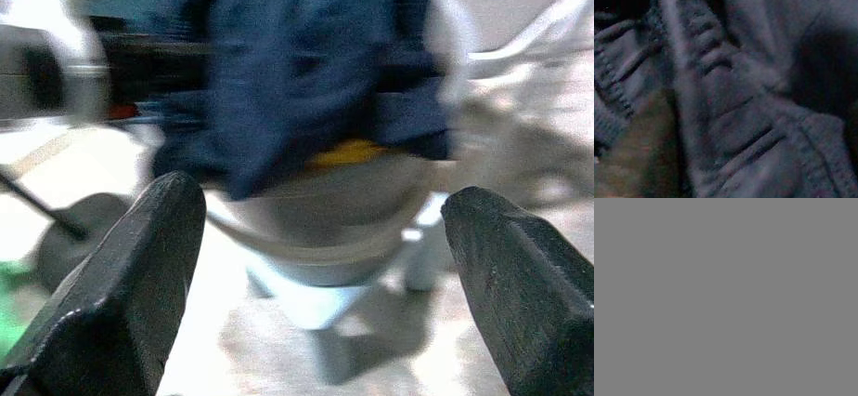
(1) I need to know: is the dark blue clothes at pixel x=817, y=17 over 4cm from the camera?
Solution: Yes
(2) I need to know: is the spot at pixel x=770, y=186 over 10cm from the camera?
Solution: No
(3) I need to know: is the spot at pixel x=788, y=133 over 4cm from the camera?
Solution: Yes
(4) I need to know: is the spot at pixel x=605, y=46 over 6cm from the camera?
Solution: Yes
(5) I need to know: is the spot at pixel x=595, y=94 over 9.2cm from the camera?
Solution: Yes
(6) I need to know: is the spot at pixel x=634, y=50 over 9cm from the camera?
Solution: Yes
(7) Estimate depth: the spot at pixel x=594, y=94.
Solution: It's roughly 12.4cm from the lens.
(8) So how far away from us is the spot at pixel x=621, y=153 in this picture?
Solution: 6.5cm, roughly.
